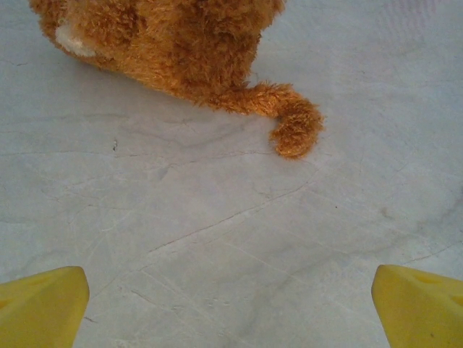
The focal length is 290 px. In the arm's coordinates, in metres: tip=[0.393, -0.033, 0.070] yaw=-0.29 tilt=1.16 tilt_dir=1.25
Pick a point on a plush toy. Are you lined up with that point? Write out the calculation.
Plush toy: pixel (190, 50)
Going straight down, the gripper lands at: (221, 321)
Offset right in the image ≈ -0.023 m
Offset up in the image ≈ 0.132 m
Image right, in the arm's axes = (cos(yaw), sin(yaw)) = (cos(-0.29), sin(-0.29)) = (0.958, -0.286)
Image up, in the arm's axes = (-sin(yaw), cos(yaw)) = (0.286, 0.958)
Move = offset right × image right + offset up × image up = -0.023 × (0.958, -0.286) + 0.132 × (0.286, 0.958) = (0.016, 0.133) m
New position = tip + move = (0.393, -0.033) + (0.016, 0.133) = (0.409, 0.100) m
Distance to move = √(0.016² + 0.133²) = 0.134 m
Lined up (within 0.02 m)? 0.134 ≥ 0.02, so no
